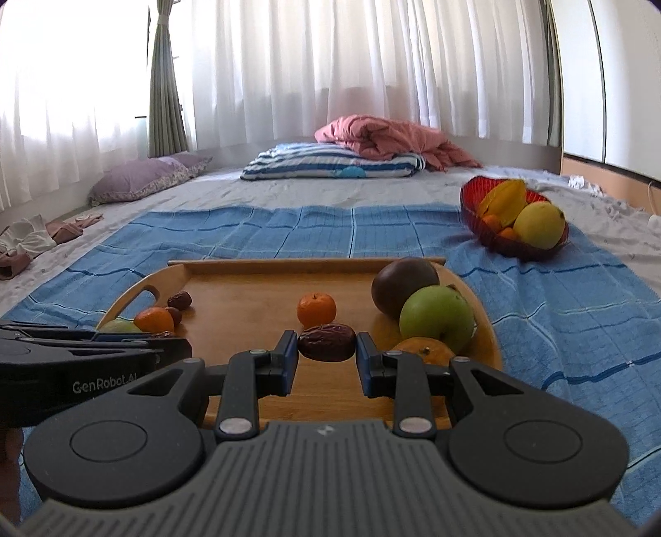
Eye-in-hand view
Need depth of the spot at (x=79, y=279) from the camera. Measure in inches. 16.4 in
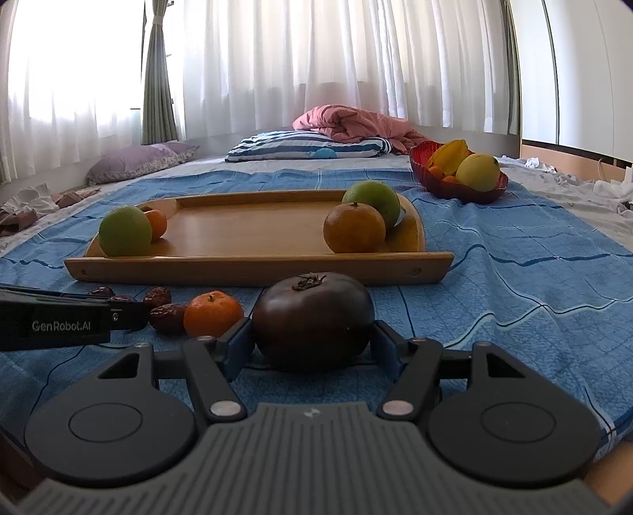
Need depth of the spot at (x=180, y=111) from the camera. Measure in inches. 65.2 in
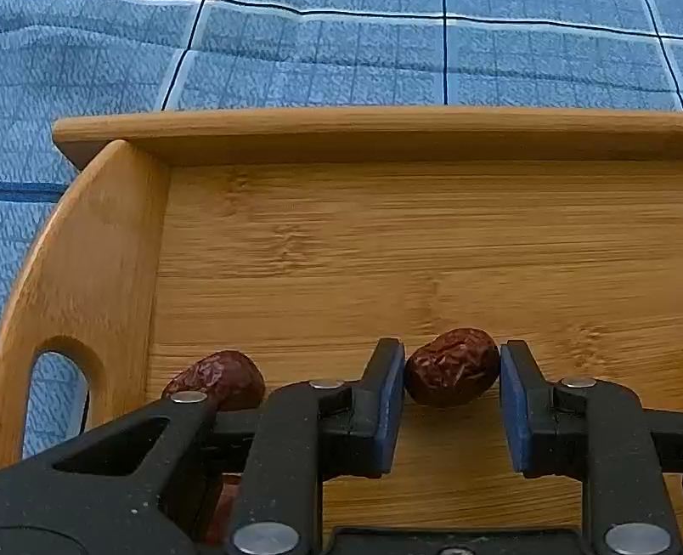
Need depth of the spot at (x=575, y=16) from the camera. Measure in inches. 10.6 in
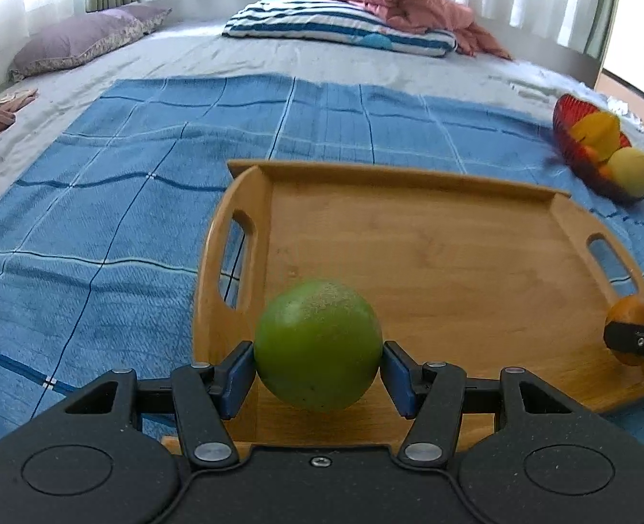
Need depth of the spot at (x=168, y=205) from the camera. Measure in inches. 11.6 in
